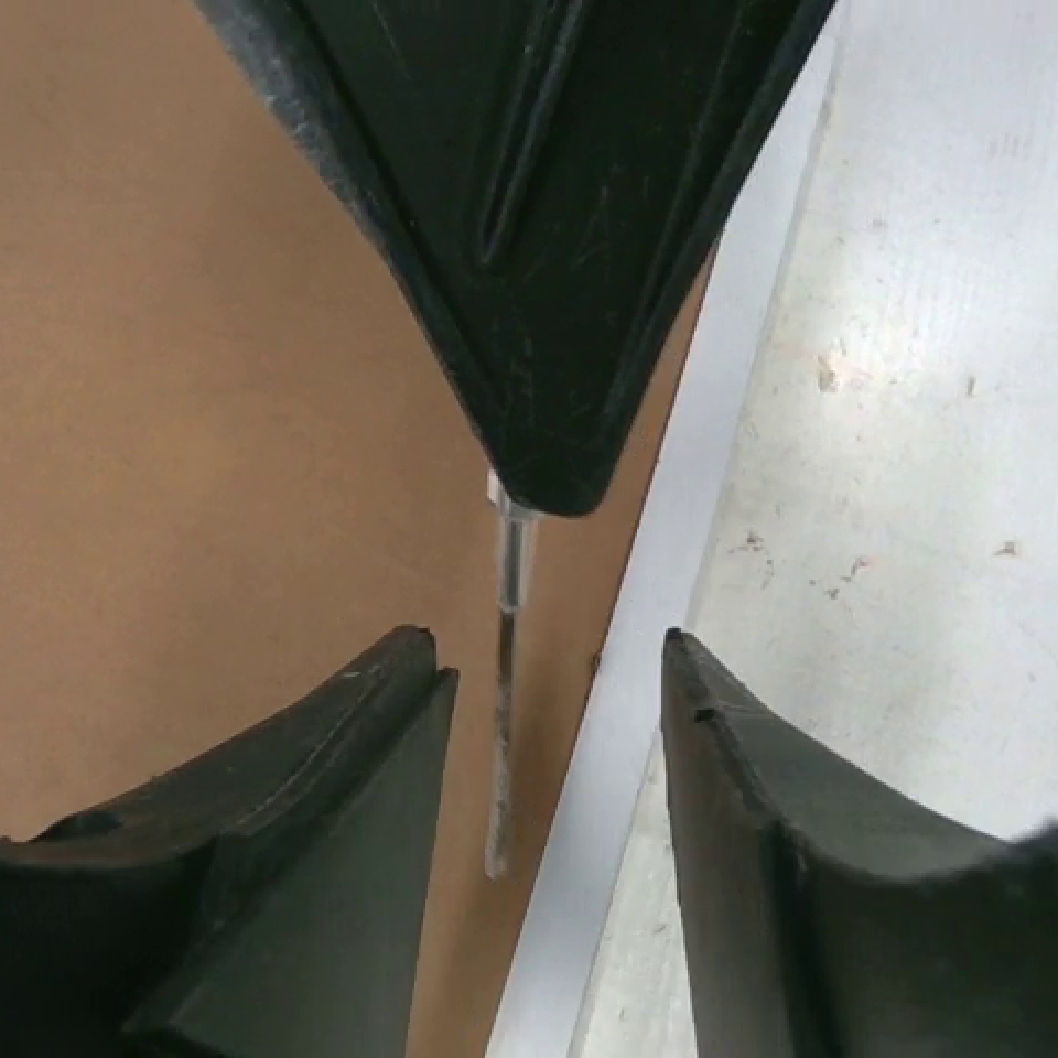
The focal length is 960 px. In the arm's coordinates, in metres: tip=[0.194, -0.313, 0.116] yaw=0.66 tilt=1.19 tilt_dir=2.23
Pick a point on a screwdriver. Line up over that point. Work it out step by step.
Screwdriver: pixel (503, 761)
Going straight down, the gripper lands at: (551, 717)
Offset right in the picture ≈ -0.011 m
Offset up in the picture ≈ -0.011 m
Picture right, in the arm's axes = (cos(yaw), sin(yaw)) = (cos(0.66), sin(0.66)) = (0.790, 0.613)
Picture up, in the arm's axes = (-sin(yaw), cos(yaw)) = (-0.613, 0.790)
Move = offset right * picture right + offset up * picture up = -0.011 * (0.790, 0.613) + (-0.011) * (-0.613, 0.790) = (-0.002, -0.015) m
Target = tip + move = (0.194, -0.313) + (-0.002, -0.015) = (0.192, -0.328) m
Distance to move = sqrt((-0.002)^2 + (-0.015)^2) = 0.015 m
Lined up before the move (within 0.02 m)? 0.015 < 0.02, so yes
